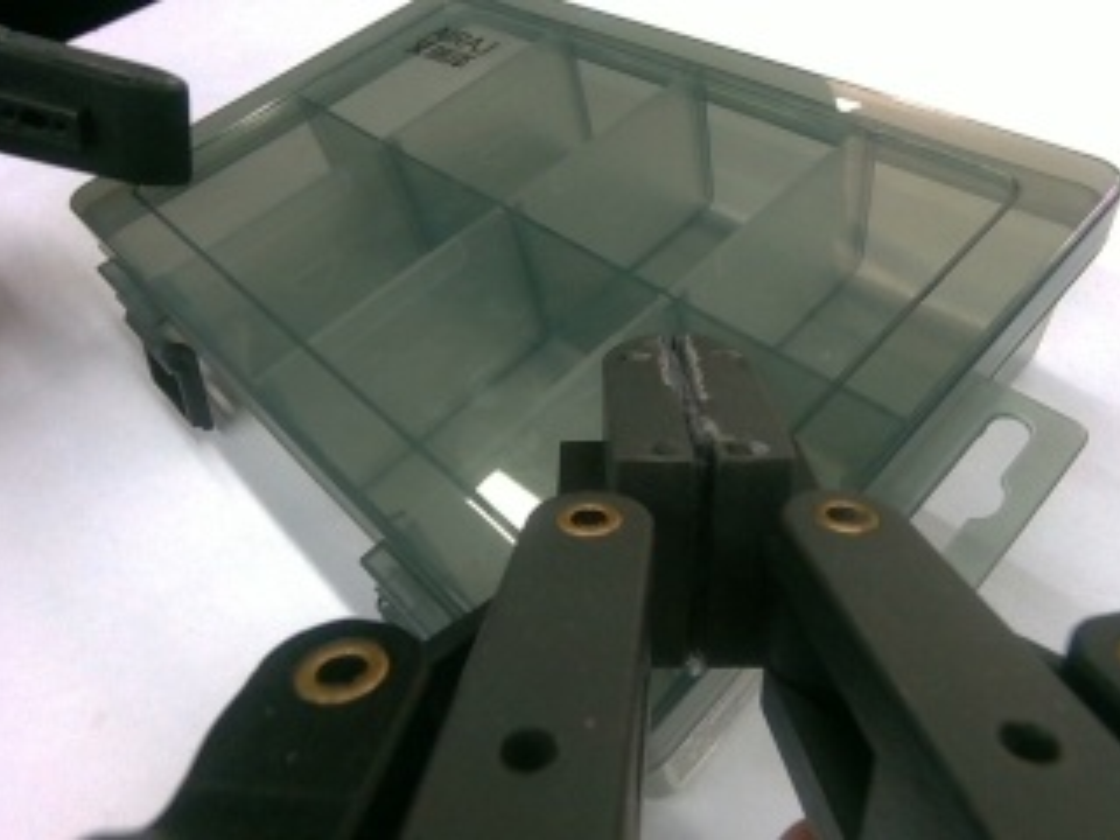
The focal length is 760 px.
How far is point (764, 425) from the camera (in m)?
0.084
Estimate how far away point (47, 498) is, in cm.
18.9
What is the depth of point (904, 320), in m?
0.131
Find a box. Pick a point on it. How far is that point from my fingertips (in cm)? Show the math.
Where the fingertips would meet: pixel (674, 464), depth: about 11.2 cm
Box: pixel (575, 211), depth: about 17.9 cm
Ahead = object depth - fingertip depth = 17.9 - 11.2 = 6.7 cm
Right of the fingertips: about -1.8 cm
Down from the fingertips: about -5.6 cm
Straight-line distance = sqrt(ahead^2 + right^2 + down^2) = sqrt(6.7^2 + (-1.8)^2 + (-5.6)^2) = 8.9 cm
